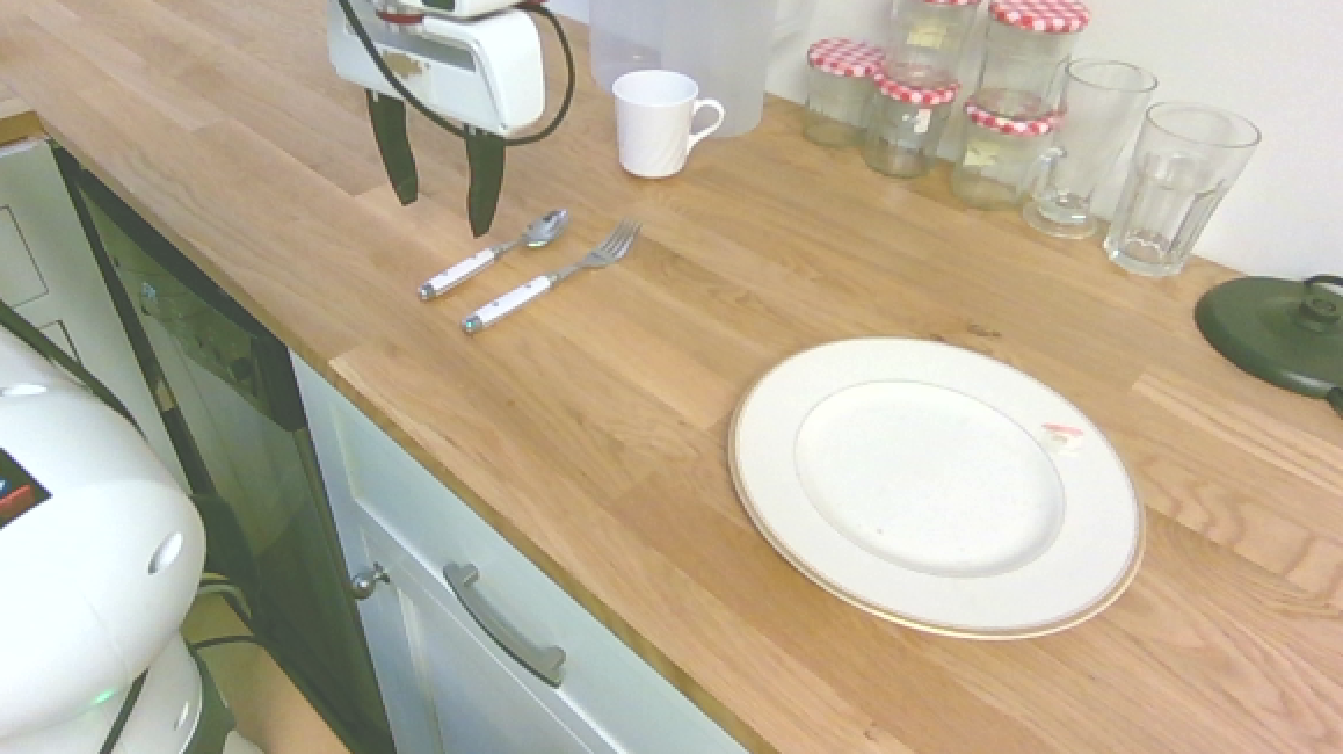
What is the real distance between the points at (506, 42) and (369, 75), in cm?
14.8
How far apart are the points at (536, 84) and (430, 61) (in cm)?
7.9
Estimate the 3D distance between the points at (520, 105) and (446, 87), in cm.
6.1
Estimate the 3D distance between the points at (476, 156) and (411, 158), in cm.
10.4
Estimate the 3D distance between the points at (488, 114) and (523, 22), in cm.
6.4
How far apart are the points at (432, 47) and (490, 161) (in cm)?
8.8
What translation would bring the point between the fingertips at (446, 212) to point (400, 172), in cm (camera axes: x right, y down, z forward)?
-3.7, -3.2, 0.1
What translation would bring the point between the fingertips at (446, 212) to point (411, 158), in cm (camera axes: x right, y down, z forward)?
-2.9, -4.4, 0.5
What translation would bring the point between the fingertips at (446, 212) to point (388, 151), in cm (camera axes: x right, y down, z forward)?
-4.5, -4.7, -0.5
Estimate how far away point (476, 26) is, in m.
0.57
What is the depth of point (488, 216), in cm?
69.5
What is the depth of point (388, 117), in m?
0.70
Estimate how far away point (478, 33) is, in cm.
57.3
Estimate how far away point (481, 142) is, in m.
0.64
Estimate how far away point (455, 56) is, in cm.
61.1
